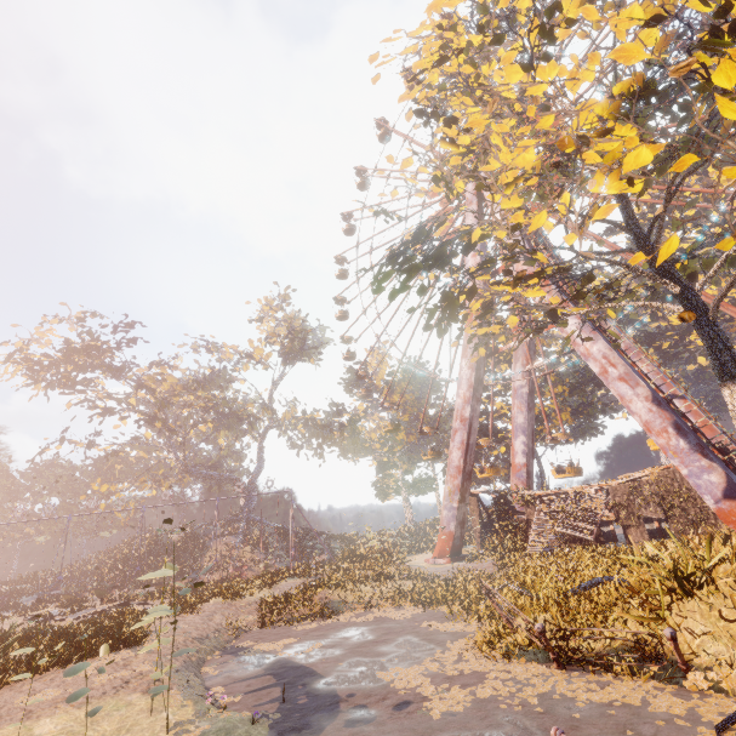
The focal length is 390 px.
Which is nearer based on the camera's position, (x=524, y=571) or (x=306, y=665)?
(x=306, y=665)

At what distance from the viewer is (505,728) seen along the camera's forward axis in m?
5.58

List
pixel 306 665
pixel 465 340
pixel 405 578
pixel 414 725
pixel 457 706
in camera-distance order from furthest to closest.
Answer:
pixel 465 340
pixel 405 578
pixel 306 665
pixel 457 706
pixel 414 725

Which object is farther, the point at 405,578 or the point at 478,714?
the point at 405,578

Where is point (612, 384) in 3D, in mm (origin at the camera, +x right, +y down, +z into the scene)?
(11758, 845, 18861)

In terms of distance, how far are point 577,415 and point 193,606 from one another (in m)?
34.4

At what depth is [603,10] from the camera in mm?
13396

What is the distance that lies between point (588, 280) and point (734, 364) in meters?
3.60

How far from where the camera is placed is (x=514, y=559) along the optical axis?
18880 millimetres

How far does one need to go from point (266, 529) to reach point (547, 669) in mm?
39589

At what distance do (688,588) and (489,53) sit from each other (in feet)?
48.8

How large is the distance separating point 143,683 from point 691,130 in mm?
19620

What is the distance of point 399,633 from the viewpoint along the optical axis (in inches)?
434

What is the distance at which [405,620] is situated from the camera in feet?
41.0

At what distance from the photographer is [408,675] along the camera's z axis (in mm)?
7860

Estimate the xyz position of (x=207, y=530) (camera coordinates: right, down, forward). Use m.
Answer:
(-16.80, 17.08, 40.10)

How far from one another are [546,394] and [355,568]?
22.9 meters

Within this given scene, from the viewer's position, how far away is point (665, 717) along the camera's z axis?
5.43 meters

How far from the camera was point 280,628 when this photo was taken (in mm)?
13231

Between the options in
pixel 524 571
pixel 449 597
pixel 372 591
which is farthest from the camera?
pixel 372 591

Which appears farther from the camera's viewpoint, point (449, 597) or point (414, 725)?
point (449, 597)

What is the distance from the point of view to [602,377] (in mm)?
19394

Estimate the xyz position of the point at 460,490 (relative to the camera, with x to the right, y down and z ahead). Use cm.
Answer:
(577, 773, 2437)
